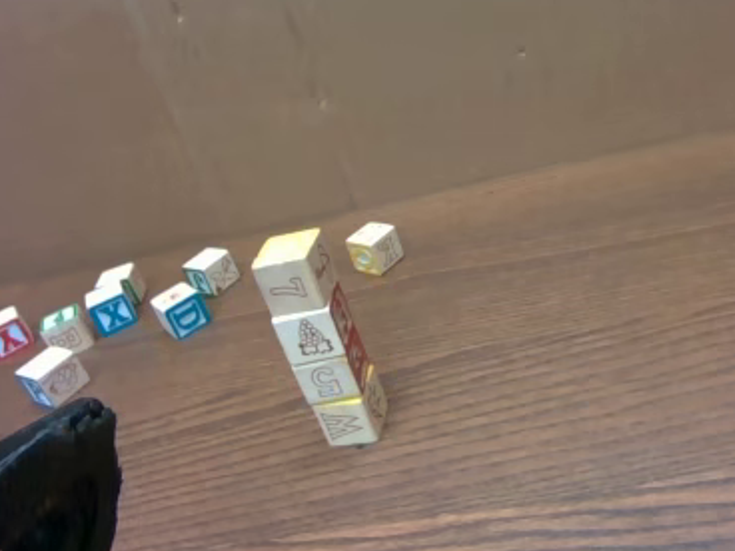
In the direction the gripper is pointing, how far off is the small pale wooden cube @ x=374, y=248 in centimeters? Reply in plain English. The axial distance from the jaws to the small pale wooden cube @ x=374, y=248 is 37.6 centimeters.
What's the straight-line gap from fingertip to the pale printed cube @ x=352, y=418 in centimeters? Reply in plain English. Distance from the fingertips to the pale printed cube @ x=352, y=418: 27.4 centimeters.
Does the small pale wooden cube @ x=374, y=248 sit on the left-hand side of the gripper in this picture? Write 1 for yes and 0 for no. 1
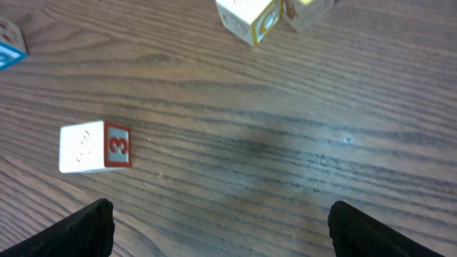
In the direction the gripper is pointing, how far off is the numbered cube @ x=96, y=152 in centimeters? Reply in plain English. The axial distance from the jaws to the numbered cube @ x=96, y=152 is 4.8 centimeters.
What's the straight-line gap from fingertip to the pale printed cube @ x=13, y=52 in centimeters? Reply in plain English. Distance from the fingertips to the pale printed cube @ x=13, y=52: 22.5 centimeters.
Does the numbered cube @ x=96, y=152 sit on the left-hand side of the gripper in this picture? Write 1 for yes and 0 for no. 1
